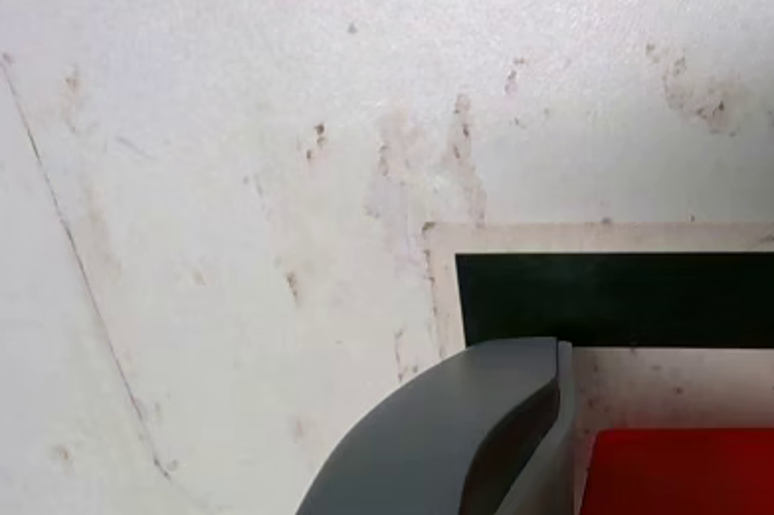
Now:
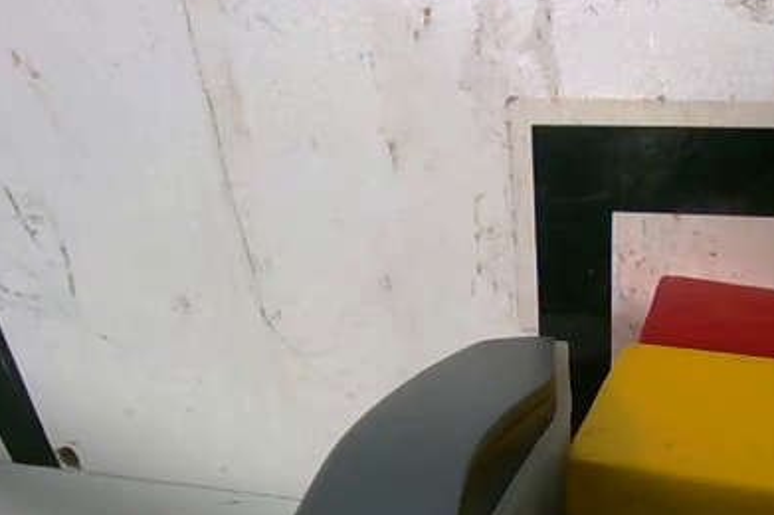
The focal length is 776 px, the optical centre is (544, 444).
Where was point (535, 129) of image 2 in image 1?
[459, 258]
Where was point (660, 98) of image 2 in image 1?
[605, 220]
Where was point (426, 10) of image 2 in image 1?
[319, 128]
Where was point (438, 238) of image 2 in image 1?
[355, 379]
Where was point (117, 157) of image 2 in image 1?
out of view
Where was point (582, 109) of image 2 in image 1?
[514, 235]
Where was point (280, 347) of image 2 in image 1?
[181, 499]
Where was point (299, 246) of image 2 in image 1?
[192, 390]
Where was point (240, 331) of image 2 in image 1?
[133, 483]
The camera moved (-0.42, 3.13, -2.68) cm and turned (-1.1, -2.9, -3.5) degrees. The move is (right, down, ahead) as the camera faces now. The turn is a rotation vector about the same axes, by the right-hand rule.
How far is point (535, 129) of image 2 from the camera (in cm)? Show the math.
Match in image 1: (459, 258)
Lens distortion: small
Without the rotation = (459, 258) rotated by (1.1, 2.9, 3.5) degrees = (510, 239)
Parallax in y = 239 − 129 = 110 px
Pixels from centre = 239 − 444 = -205 px
Depth = (focal length × move down − pixels from centre × move ahead) / parallax = (776 × 3.13 − (-205) × (-2.68)) / 110 = (2428.88 − 549.4) / 110 = 1879.48 / 110 = 17.1 cm
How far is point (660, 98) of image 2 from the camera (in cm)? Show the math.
Match in image 1: (605, 220)
Lens distortion: small
Without the rotation = (605, 220) rotated by (1.1, 2.9, 3.5) degrees = (659, 208)
Parallax in y = 208 − 98 = 110 px
Pixels from centre = 208 − 444 = -236 px
Depth = (focal length × move down − pixels from centre × move ahead) / parallax = (776 × 3.13 − (-236) × (-2.68)) / 110 = (2428.88 − 632.48) / 110 = 1796.4 / 110 = 16.3 cm
